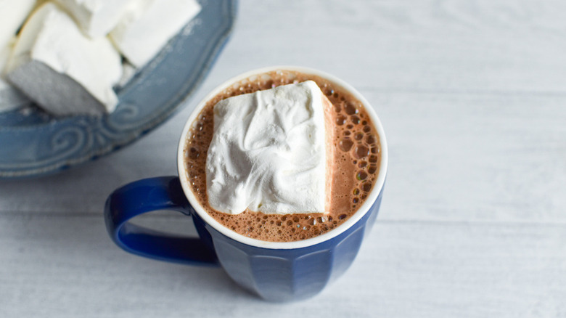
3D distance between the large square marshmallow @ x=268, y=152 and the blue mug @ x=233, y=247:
4.7cm
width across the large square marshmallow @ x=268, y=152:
5.4cm
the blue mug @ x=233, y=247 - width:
9.5cm
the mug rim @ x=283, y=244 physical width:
8.9cm
